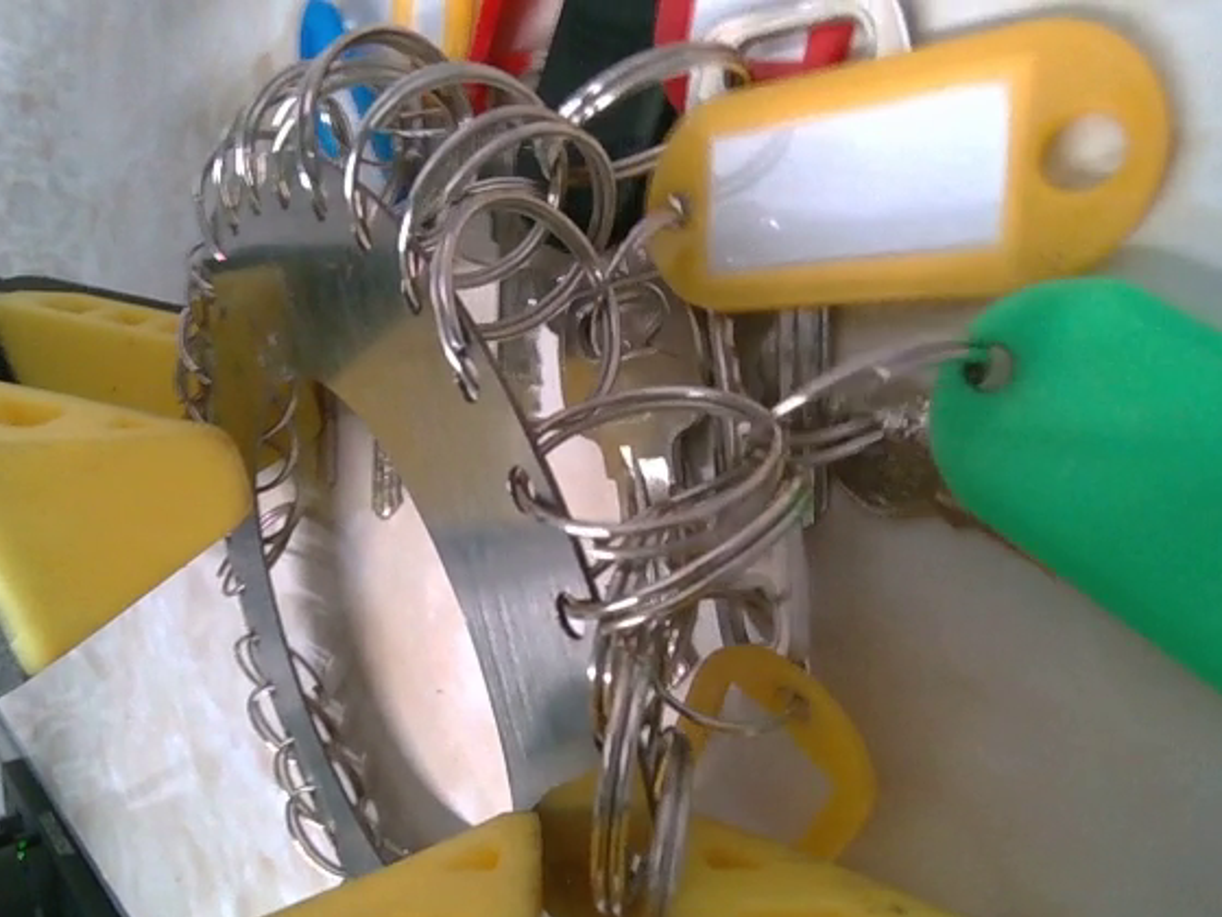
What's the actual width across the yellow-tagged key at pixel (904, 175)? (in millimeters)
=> I'd put it at 21 millimeters.
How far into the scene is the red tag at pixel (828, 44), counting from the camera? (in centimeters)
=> It's roughly 8.5 centimeters from the lens.
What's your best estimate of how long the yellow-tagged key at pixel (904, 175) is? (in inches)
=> It comes to about 1.8 inches.
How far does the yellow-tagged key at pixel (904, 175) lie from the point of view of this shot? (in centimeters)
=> Maybe 7.3 centimeters.
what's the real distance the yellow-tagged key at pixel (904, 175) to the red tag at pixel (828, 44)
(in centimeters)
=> About 2.2 centimeters, straight-line.
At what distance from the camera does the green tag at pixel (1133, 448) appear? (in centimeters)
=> The depth is 6.2 centimeters.
